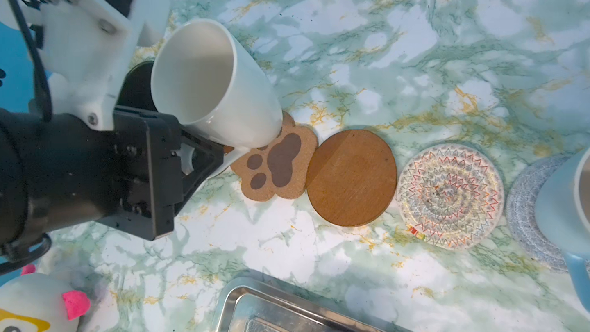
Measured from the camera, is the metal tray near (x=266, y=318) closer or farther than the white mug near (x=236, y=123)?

Farther.

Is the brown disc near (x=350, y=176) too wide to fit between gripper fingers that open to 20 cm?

No.

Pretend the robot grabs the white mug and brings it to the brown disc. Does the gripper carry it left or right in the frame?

Right.

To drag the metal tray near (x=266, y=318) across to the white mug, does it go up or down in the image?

Up.

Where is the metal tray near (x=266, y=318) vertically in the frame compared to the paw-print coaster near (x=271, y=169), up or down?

Down.

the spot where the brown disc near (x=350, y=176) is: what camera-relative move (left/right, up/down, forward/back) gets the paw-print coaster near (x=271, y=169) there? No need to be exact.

10 cm right, 1 cm down, 4 cm back.

